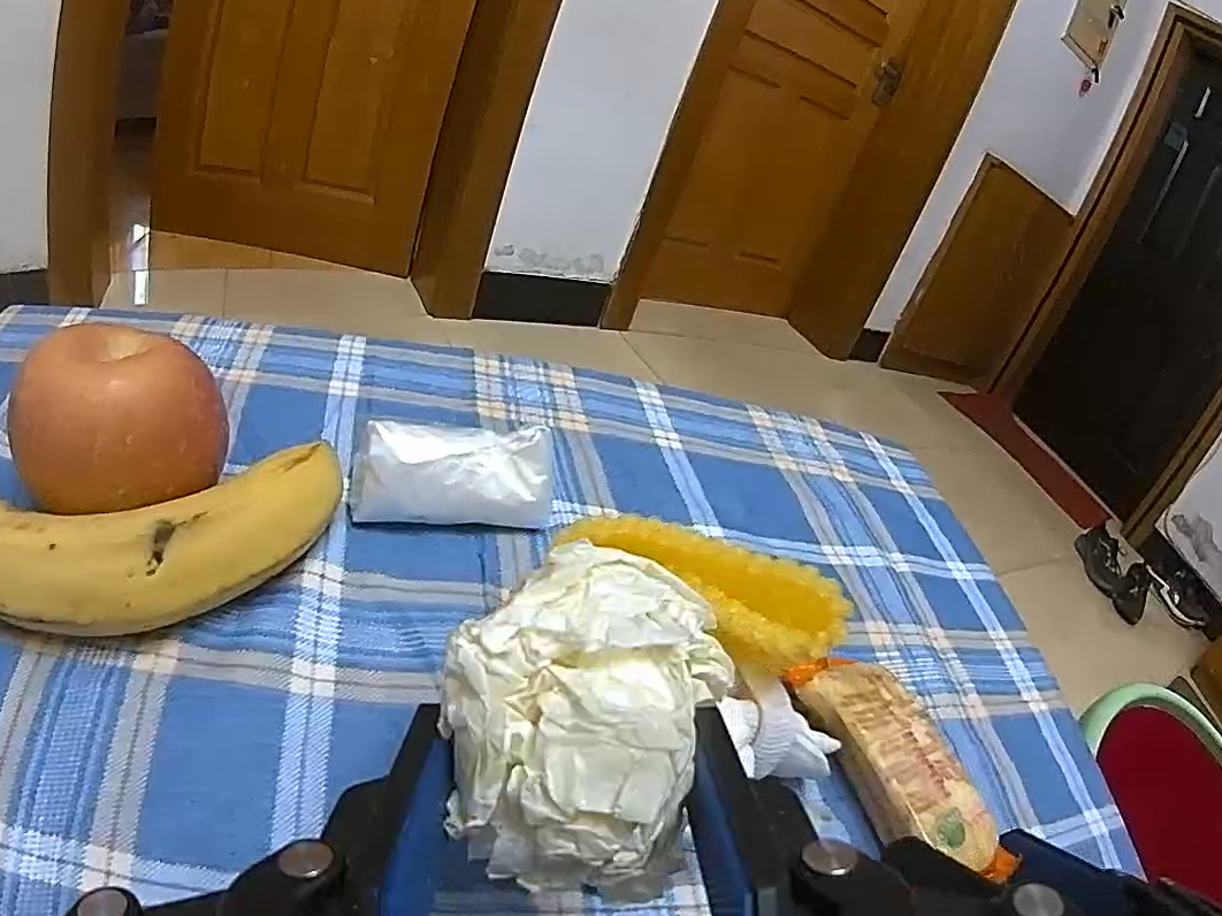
open gripper how much for the white plastic packet seen at (452, 472)? Answer in a sentence.
The white plastic packet seen at (452, 472) is roughly 1.3 in across.
need distance the banana seen at (137, 548) to the blue checked tablecloth seen at (10, 761)
Answer in a sentence.
The banana seen at (137, 548) and the blue checked tablecloth seen at (10, 761) sit about 2.7 in from each other.
In terms of distance to the camera, which is greater: the white plastic packet seen at (452, 472) or the blue checked tablecloth seen at (10, 761)? Answer in a sentence.
Looking at the white plastic packet seen at (452, 472) and the blue checked tablecloth seen at (10, 761), the one further back is the white plastic packet.
Identify whichever of the banana seen at (137, 548) and the snack wrapper seen at (902, 761) lies farther from the camera. Answer in a sentence.
From the camera's viewpoint, the farther of the banana seen at (137, 548) and the snack wrapper seen at (902, 761) is the snack wrapper.
Measure the white plastic packet seen at (452, 472) for me, longest side. Answer in a sentence.
The overall length of the white plastic packet seen at (452, 472) works out to 2.8 in.
From this vantage point, how far off is the apple seen at (119, 420)? Answer in a sentence.
From the viewpoint of this photo, the apple seen at (119, 420) is 6.6 in away.
